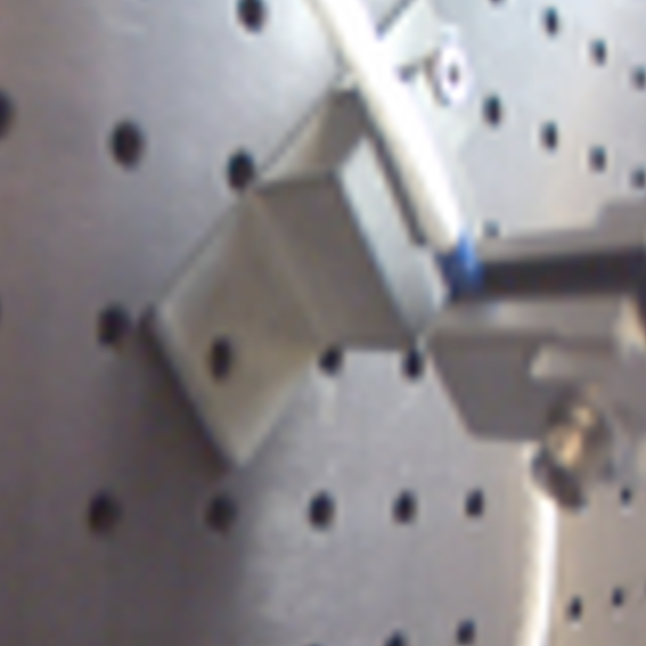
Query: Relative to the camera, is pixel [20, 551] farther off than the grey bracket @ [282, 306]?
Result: no
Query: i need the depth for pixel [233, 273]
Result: roughly 15.6 cm
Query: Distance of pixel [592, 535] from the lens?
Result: roughly 24.0 cm
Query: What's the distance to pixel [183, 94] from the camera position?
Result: roughly 15.3 cm
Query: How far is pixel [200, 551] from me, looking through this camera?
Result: roughly 15.7 cm
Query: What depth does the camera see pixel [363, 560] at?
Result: roughly 18.2 cm
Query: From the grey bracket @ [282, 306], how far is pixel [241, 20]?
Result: roughly 4.7 cm
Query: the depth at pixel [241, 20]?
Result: roughly 17.4 cm
